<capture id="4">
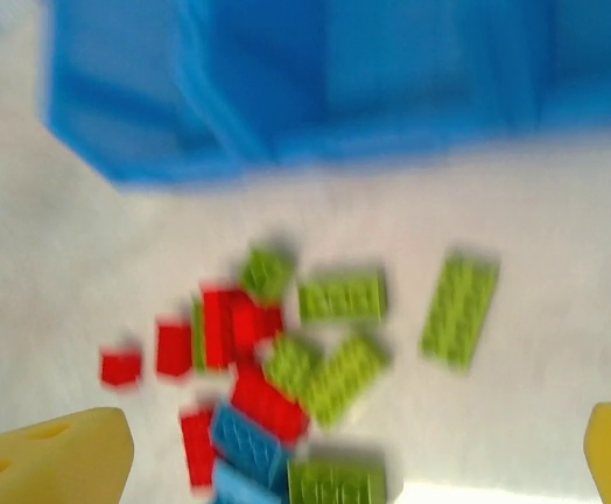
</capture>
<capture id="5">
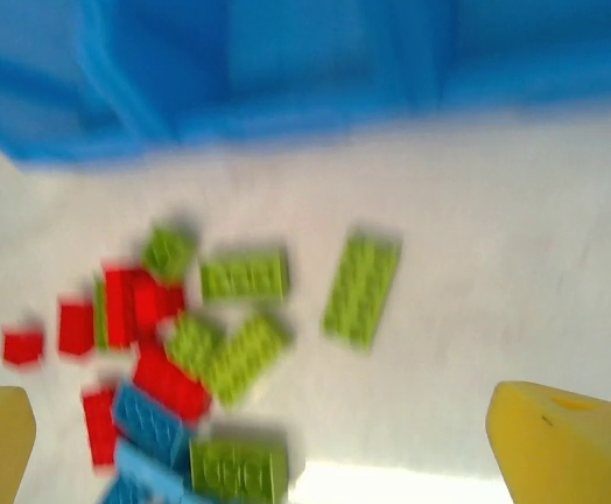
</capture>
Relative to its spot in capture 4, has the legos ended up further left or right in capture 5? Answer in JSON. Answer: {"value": "left"}
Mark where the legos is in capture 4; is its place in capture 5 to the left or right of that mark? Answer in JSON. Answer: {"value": "left"}
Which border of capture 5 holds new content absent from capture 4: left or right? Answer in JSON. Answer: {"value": "right"}
